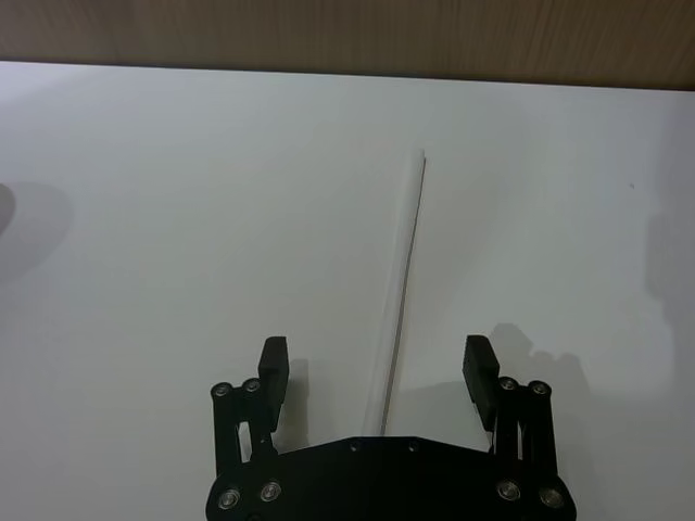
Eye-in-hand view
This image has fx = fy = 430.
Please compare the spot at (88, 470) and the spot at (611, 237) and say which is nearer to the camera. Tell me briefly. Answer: The spot at (88, 470), by the look of it.
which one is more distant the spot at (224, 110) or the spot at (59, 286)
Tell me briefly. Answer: I'd go with the spot at (224, 110).
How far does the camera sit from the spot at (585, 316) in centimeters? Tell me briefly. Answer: Somewhere near 21.4 centimeters.
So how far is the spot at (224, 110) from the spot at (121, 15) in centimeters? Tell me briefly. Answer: Looks like 12.5 centimeters.
